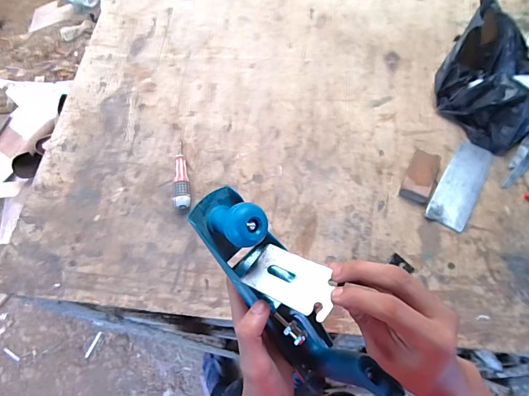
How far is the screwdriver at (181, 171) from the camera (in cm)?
67.9
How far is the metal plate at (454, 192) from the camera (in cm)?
66.2
